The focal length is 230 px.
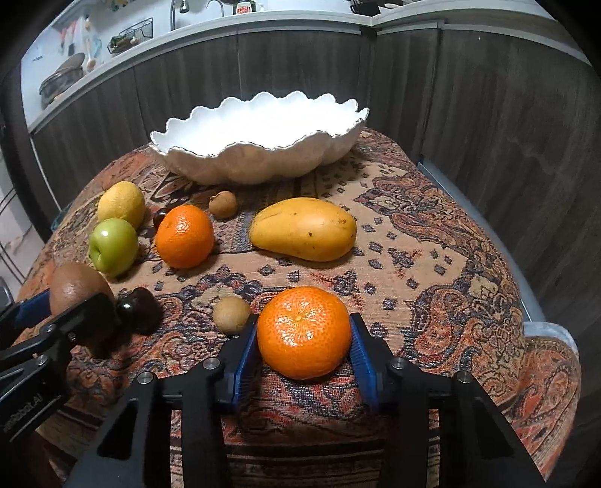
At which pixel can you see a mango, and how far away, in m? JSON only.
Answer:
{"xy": [303, 228], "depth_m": 0.145}

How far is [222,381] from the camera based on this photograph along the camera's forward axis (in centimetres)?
6.8

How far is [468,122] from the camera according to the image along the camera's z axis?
26.3 centimetres

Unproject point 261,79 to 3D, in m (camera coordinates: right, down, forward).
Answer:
(-0.139, -0.587, 0.583)

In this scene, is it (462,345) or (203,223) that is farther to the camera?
(203,223)

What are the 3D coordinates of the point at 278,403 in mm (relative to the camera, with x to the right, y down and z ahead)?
(-13, 73, 100)

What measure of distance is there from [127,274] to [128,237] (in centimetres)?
3.4

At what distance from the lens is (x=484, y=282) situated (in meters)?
0.146

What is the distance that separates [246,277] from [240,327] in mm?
45

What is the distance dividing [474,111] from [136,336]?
1.627 ft

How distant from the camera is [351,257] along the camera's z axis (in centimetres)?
16.6

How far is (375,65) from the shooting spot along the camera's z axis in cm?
53.0

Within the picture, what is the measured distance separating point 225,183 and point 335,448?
0.771 feet

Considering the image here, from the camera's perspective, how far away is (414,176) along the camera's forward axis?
255mm

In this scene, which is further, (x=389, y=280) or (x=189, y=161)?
(x=189, y=161)

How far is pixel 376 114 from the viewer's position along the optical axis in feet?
2.037

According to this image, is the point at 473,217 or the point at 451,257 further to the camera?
the point at 473,217

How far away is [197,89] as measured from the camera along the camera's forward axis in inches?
22.40
